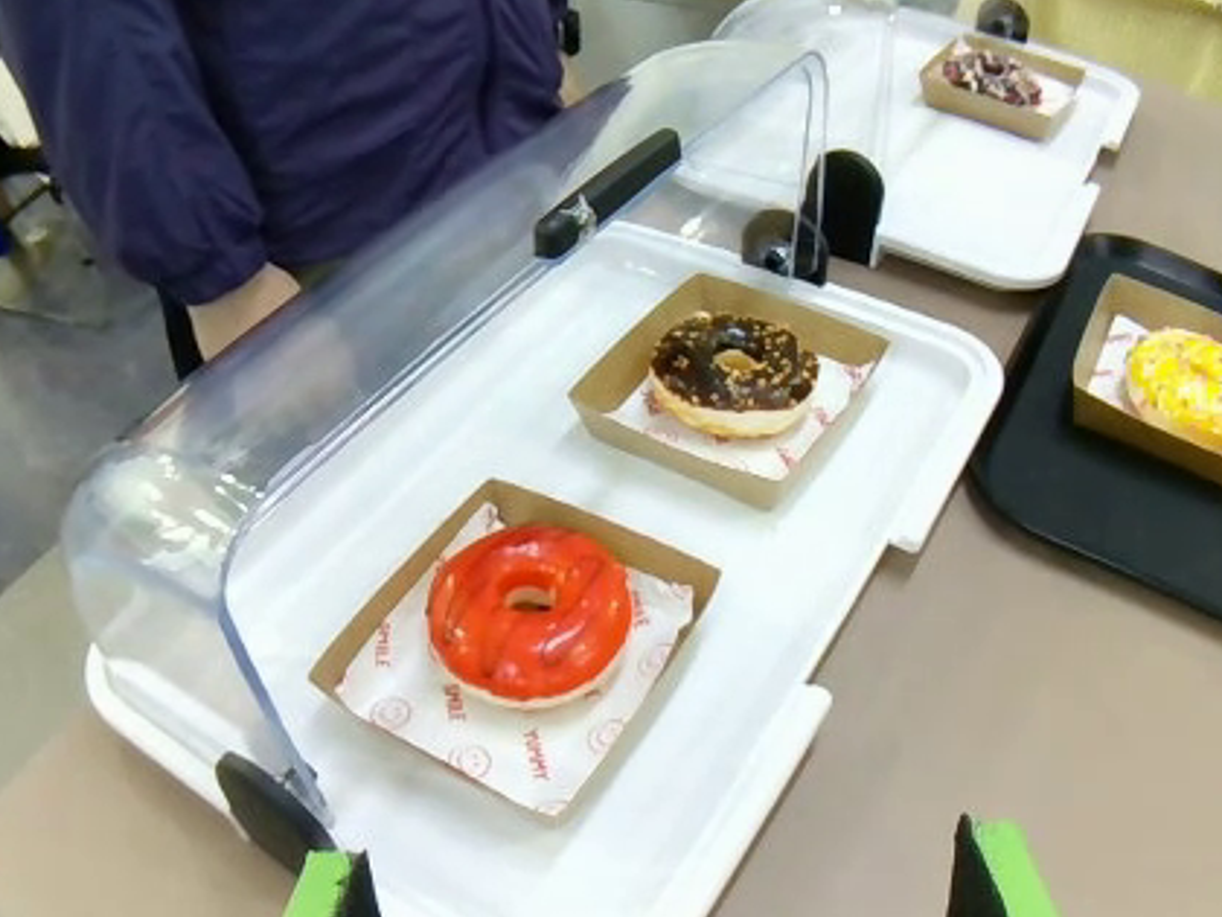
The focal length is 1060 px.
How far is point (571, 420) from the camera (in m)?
0.589
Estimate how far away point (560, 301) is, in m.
0.664
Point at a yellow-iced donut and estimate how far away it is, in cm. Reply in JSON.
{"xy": [1197, 388], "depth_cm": 54.8}
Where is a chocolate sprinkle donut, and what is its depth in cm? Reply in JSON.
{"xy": [717, 359], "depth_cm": 57.8}
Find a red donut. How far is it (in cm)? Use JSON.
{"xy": [530, 606], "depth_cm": 46.8}
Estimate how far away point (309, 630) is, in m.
0.497
